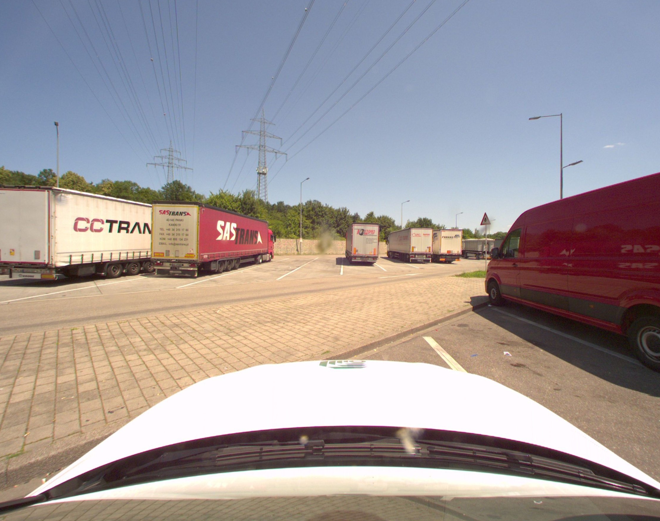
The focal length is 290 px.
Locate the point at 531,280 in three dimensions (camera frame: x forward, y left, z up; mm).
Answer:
(6092, -4358, -417)

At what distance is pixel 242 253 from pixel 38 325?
1577 centimetres

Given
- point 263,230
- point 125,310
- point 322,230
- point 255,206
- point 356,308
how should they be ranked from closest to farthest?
point 356,308 < point 125,310 < point 263,230 < point 255,206 < point 322,230

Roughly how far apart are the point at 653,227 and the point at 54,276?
1755 cm

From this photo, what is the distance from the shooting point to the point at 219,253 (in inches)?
701

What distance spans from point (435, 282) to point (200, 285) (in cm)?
1056

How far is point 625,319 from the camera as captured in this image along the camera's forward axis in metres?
4.04

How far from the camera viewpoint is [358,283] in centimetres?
1321

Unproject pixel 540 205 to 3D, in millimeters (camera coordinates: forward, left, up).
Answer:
(5980, -4511, 1162)

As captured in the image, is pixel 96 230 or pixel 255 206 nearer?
pixel 96 230

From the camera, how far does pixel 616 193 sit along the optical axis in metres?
4.10

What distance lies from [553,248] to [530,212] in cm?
129

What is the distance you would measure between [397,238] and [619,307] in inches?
1403

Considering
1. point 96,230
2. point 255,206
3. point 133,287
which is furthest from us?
point 255,206

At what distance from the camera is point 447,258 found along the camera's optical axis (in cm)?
3407

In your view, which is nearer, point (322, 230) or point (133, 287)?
point (133, 287)

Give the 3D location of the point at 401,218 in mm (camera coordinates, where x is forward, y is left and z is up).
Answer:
(67312, -17050, 9965)

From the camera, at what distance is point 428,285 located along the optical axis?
1163 cm

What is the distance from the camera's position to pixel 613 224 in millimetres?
4105

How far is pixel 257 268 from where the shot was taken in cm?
2195

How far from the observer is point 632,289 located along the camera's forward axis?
12.4ft

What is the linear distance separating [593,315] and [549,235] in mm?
1787

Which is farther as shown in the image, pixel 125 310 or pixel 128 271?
pixel 128 271
